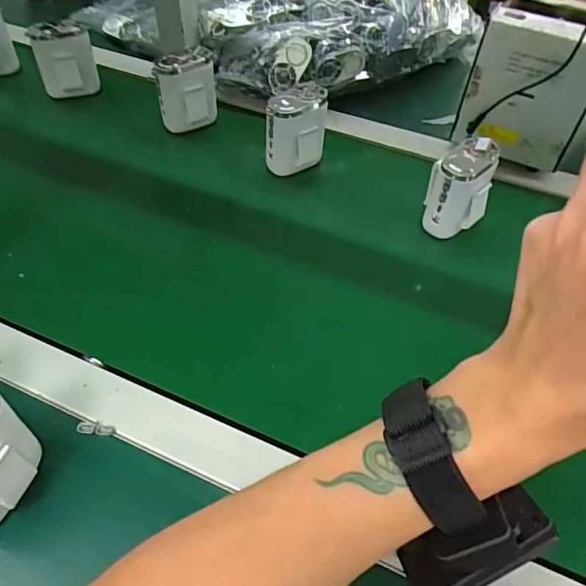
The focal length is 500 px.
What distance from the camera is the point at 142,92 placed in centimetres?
66.6

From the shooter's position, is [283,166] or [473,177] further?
[283,166]

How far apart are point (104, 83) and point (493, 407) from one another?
2.181 feet

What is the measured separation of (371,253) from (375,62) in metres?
0.277

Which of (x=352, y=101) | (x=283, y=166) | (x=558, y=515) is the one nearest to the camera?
(x=558, y=515)

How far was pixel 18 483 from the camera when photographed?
312 mm

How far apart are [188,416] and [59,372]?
10.7 cm

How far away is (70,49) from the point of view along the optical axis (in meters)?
0.615

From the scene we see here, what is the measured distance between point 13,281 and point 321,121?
1.139 ft

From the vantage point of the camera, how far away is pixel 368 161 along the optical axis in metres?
0.603

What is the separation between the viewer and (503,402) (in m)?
0.206

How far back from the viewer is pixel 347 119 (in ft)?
2.035

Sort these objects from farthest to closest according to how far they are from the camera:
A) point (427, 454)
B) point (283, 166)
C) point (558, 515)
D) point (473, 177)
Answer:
point (283, 166), point (473, 177), point (558, 515), point (427, 454)

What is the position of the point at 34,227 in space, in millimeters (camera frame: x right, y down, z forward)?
(-247, -62, 479)

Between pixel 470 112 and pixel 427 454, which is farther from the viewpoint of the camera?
pixel 470 112

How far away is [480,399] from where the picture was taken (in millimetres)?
213

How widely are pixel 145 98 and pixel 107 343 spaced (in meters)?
0.373

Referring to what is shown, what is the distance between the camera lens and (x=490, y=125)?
22.38 inches

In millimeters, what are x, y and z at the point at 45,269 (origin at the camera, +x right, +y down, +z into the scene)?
(-232, -22, 470)

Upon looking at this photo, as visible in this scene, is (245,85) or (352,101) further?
(352,101)

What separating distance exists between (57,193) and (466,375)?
17.27 inches

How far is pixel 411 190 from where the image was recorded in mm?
574

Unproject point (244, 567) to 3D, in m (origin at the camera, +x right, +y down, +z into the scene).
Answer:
(-0.020, 0.116, 0.211)
